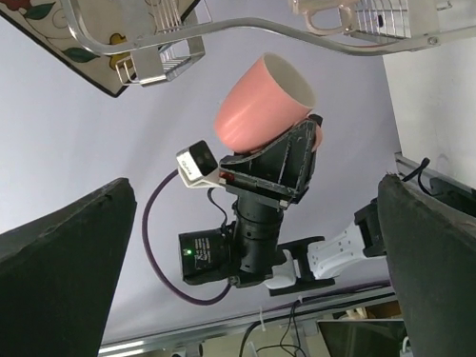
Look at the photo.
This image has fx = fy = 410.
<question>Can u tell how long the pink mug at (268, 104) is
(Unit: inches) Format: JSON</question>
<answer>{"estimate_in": 4.6}</answer>
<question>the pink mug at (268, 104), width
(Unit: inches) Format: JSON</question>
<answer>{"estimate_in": 2.9}</answer>
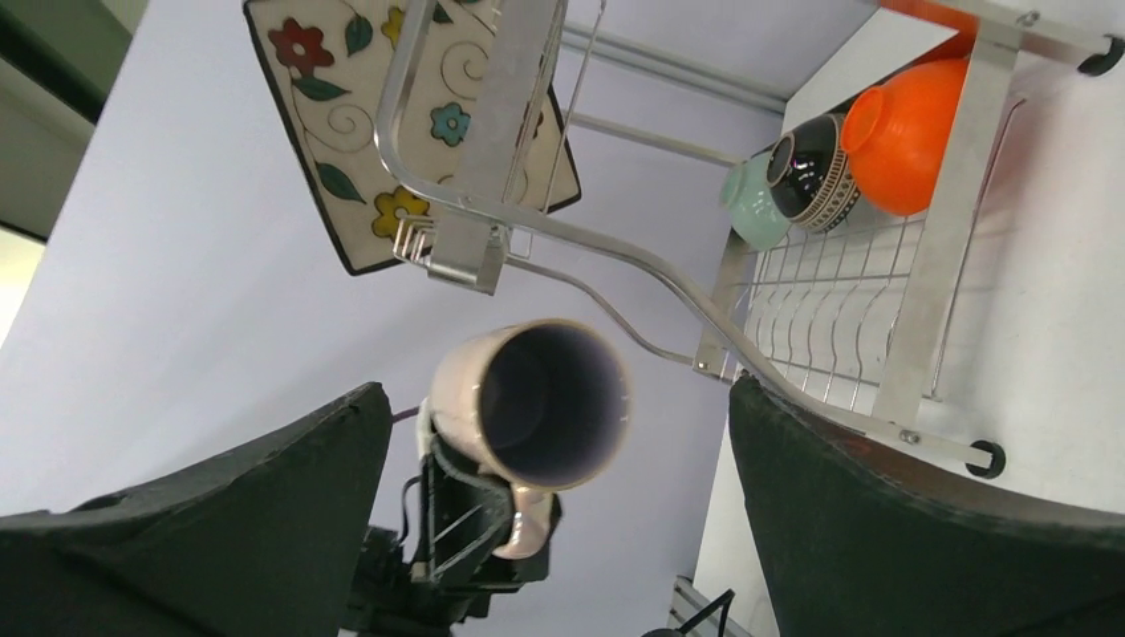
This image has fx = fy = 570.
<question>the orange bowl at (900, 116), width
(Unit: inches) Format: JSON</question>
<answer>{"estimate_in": 2.8}</answer>
